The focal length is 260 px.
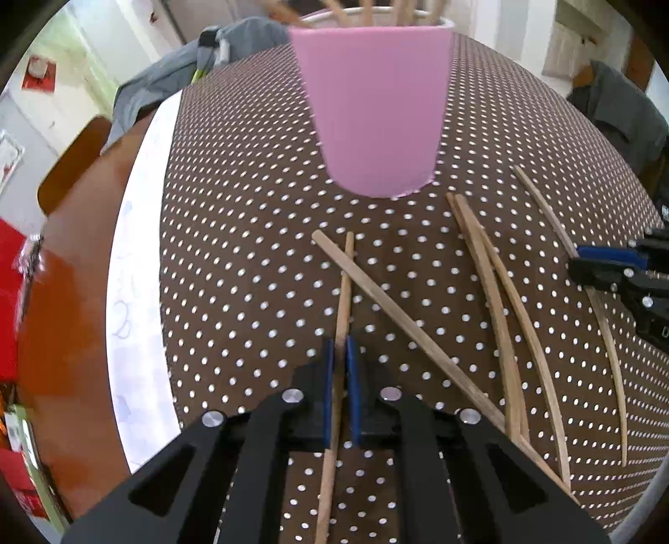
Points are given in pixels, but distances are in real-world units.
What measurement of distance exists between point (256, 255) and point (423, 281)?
0.091 m

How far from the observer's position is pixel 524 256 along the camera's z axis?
0.379ft

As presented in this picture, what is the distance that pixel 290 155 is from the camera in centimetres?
16.6

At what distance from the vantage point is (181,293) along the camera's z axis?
139 millimetres

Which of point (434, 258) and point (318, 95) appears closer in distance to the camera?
point (318, 95)

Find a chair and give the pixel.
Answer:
(70,163)

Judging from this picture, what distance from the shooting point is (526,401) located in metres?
0.090

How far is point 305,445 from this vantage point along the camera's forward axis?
63mm

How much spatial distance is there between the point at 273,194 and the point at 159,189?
0.422 feet

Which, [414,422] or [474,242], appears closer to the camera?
[414,422]

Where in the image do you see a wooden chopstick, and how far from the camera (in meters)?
(345, 284), 0.124 meters

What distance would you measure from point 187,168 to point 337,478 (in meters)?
0.251

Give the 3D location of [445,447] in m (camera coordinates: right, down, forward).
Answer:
(0.034, 0.052, 0.063)

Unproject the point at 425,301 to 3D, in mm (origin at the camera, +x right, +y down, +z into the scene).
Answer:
(42, 11, 117)

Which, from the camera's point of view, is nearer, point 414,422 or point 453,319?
point 414,422

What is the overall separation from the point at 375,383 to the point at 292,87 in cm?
27.4

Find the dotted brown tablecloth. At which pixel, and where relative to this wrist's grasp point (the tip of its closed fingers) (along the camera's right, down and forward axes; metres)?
(250, 250), offset (-0.049, -0.051, 0.010)

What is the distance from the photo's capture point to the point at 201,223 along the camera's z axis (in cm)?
15.7

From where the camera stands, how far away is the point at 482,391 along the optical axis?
97mm

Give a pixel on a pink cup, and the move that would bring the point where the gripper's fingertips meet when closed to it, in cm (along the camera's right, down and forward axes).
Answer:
(376, 117), offset (1.7, -10.3, -3.8)

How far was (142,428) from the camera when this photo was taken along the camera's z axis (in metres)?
0.109
